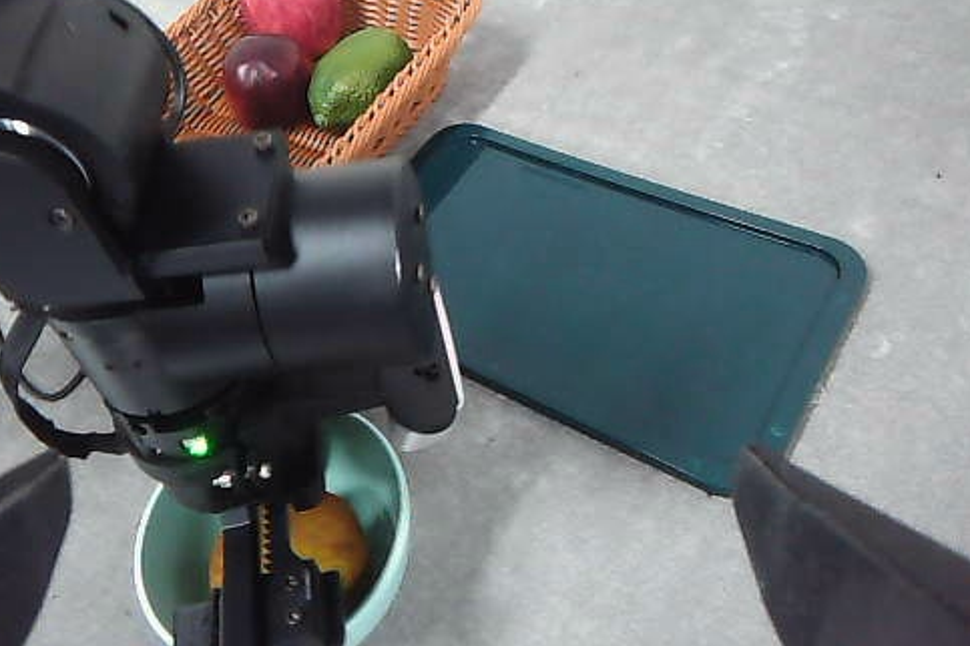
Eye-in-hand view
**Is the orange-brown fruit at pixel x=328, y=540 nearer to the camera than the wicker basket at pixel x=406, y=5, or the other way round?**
That would be the orange-brown fruit.

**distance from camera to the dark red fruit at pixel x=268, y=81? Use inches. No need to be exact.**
It's about 23 in away.

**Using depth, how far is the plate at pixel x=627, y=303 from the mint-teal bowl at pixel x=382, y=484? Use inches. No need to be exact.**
Roughly 7 in.

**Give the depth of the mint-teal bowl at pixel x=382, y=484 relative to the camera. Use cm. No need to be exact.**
Roughly 40 cm.

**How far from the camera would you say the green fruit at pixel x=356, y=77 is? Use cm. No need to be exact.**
Depth: 56 cm.

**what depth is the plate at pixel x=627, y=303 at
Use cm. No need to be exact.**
48 cm.

